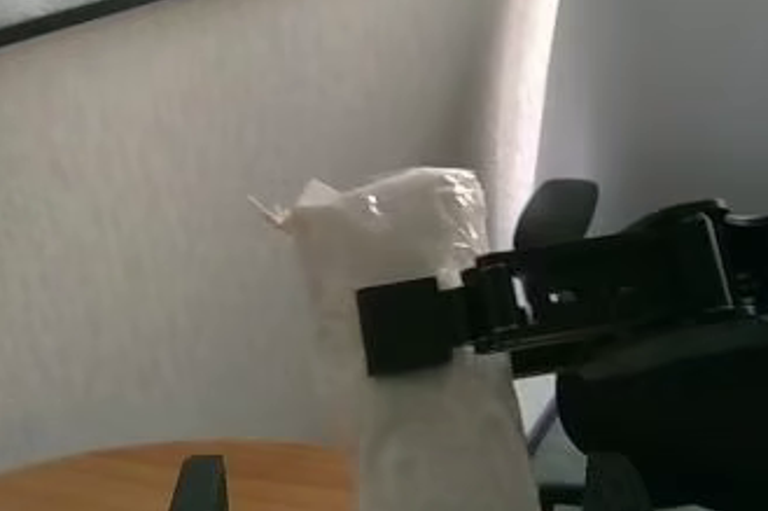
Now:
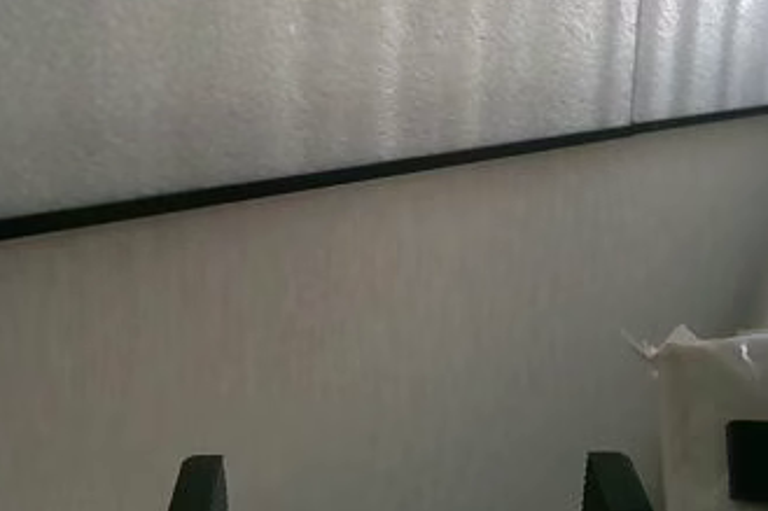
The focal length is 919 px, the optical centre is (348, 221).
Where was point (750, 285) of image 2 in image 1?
[461, 91]
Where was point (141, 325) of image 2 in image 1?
out of view
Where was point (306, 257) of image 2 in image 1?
out of view
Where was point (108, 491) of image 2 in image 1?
out of view
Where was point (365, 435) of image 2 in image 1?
[82, 318]
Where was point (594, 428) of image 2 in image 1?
hidden
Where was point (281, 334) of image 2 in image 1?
out of view
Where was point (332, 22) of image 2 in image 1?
out of view
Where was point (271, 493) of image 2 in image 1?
out of view
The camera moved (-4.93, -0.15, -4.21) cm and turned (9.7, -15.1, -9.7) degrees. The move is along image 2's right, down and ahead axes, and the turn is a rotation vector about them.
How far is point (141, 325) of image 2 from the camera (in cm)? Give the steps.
Same point in image 1: out of view, so can't triangulate
Depth ≈ 57.0 cm
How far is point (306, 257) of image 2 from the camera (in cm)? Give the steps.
Same point in image 1: out of view, so can't triangulate
Depth ≈ 65.0 cm
